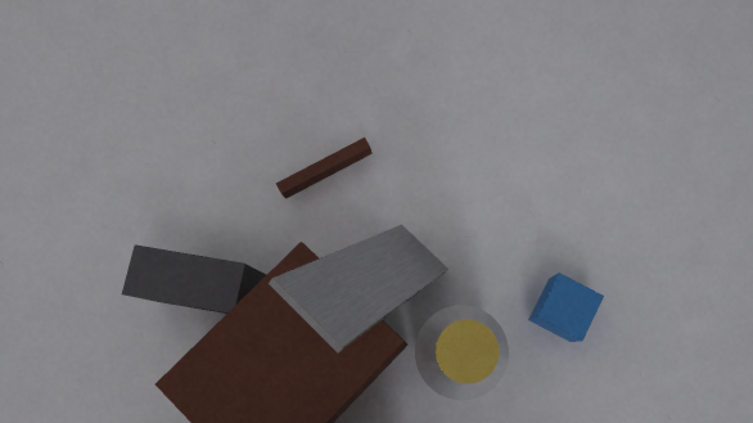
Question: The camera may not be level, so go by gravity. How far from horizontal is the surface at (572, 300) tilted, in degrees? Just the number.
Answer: 0

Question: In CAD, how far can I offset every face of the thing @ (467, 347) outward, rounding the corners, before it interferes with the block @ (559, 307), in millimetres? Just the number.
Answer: 33

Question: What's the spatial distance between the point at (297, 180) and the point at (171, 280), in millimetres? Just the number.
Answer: 109

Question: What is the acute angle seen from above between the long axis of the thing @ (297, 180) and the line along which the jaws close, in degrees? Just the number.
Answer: 32

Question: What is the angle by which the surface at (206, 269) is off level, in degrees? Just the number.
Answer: 0

